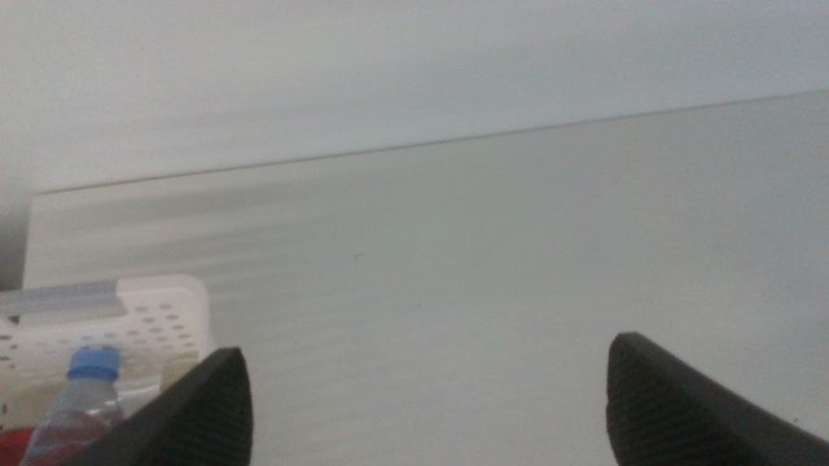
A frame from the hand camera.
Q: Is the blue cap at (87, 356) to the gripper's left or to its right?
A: Left
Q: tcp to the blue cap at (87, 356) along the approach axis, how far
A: Approx. 26.4 centimetres
